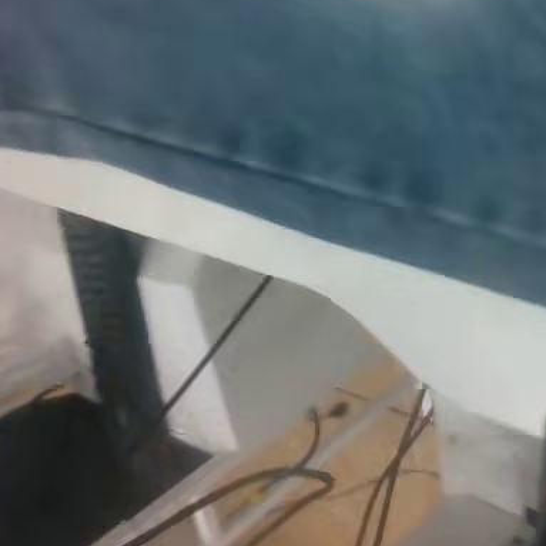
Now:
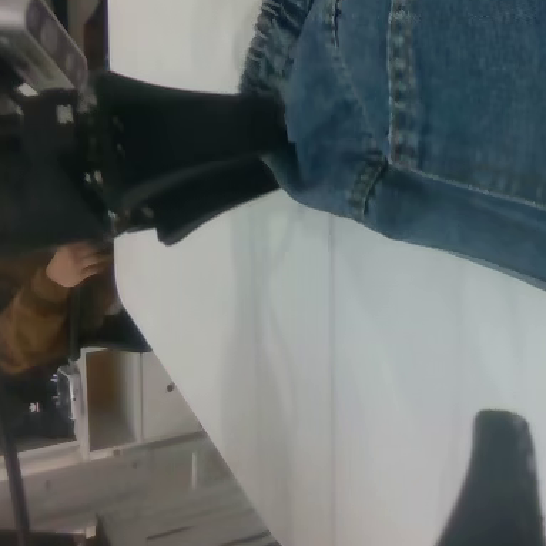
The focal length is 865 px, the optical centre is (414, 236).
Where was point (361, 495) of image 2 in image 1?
out of view
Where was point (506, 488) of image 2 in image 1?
on the gripper
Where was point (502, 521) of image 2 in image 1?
on the gripper
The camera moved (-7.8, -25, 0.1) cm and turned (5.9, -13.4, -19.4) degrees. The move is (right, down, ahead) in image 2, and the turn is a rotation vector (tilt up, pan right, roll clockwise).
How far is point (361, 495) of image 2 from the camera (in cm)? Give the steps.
Match in image 1: out of view, so can't triangulate
Depth by eye ≈ 46.6 cm
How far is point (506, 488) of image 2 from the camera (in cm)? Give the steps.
Match in image 1: it moves with the camera, so can't triangulate
Depth by eye ≈ 10.0 cm
